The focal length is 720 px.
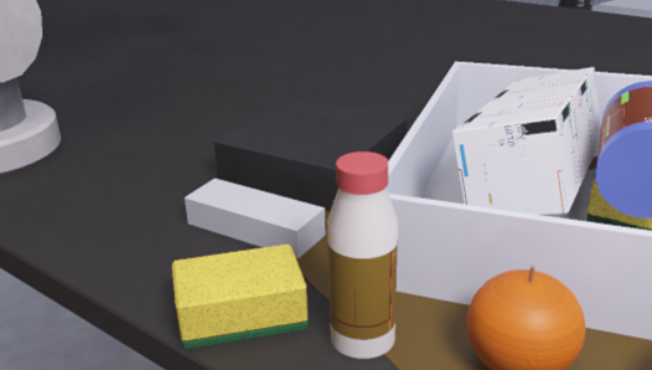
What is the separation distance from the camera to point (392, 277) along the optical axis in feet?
1.44

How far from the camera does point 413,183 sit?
603 mm

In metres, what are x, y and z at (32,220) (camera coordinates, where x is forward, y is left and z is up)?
(0.630, 0.261, -0.031)

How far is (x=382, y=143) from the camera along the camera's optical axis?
661mm

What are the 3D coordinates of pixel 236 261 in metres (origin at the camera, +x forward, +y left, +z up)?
(0.496, 0.062, -0.053)

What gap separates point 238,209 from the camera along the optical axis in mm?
584

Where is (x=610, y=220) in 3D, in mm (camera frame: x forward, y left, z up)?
(586, -227, -29)

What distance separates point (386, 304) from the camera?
1.457ft

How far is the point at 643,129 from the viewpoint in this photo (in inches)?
20.03

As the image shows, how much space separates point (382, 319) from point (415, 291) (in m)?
0.07

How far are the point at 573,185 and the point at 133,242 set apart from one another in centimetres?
34.8

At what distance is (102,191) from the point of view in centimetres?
67.5

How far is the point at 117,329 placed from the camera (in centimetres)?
51.5

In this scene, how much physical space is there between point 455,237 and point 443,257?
0.062 feet

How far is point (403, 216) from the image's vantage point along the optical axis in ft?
1.61
